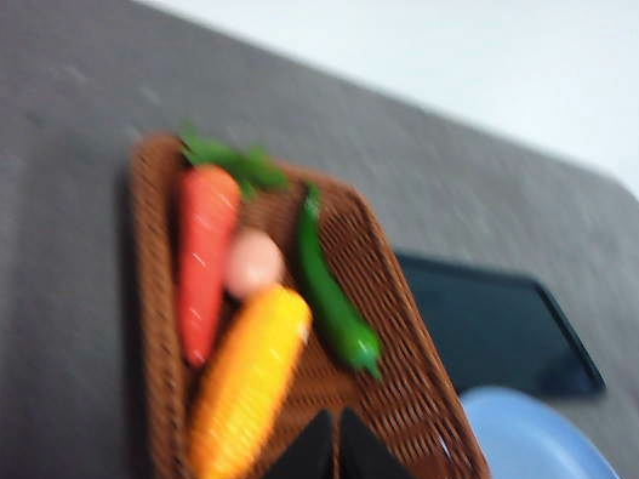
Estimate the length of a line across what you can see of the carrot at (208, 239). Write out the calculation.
True span ≈ 13.3 cm
Opposite edges: (207, 359), (210, 165)
Span in the image = sqrt((210 - 207)^2 + (359 - 165)^2) = 194 px
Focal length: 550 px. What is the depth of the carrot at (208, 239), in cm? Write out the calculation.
Depth = focal length * true span / span in the image = 550 * 13.3 / 194 = 37.7 cm
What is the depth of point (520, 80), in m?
0.869
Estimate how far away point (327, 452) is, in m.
0.101
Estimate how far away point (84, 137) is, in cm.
44.3
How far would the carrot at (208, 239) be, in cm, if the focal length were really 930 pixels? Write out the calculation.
Depth = focal length * true span / span in the image = 930 * 13.3 / 194 = 63.8 cm
